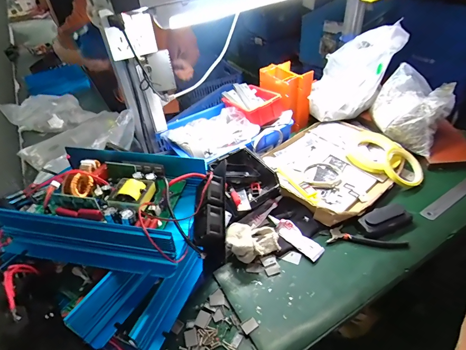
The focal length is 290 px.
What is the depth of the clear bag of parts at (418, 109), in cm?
74.2
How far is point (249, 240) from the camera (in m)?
0.526
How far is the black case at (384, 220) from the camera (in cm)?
57.6
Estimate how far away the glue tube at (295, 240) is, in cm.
57.3
